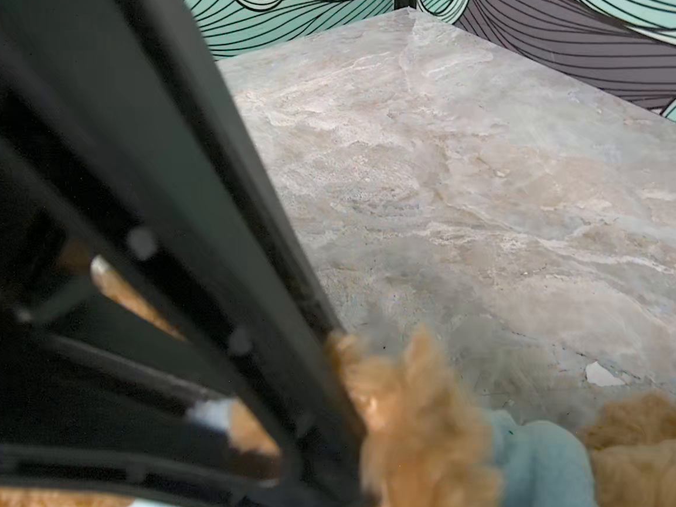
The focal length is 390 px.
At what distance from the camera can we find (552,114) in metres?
0.427

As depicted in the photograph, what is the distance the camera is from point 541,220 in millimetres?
320

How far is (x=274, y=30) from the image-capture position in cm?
62.6

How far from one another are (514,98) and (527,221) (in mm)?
201

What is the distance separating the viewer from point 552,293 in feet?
0.887

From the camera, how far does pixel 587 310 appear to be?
0.260m

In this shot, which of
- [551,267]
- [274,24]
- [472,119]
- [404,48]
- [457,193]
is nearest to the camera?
[551,267]

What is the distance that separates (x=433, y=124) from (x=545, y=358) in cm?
26.7

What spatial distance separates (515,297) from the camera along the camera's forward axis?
0.887ft

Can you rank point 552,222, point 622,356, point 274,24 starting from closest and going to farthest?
point 622,356
point 552,222
point 274,24

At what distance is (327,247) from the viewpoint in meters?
0.313

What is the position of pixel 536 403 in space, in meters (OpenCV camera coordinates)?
(0.115, 0.081, 0.221)

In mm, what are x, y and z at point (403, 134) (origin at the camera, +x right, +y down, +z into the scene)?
(70, -116, 416)

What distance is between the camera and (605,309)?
0.260 metres

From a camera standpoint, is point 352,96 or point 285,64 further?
point 285,64

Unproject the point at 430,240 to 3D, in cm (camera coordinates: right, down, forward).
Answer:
(7.5, -0.9, 31.2)

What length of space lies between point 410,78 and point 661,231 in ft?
1.045

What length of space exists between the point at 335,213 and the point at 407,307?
0.354 ft

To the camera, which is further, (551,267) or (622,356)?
(551,267)

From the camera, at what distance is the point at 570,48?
509mm

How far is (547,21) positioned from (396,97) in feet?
0.809

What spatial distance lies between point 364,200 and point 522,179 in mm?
146

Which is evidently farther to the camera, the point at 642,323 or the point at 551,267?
the point at 551,267
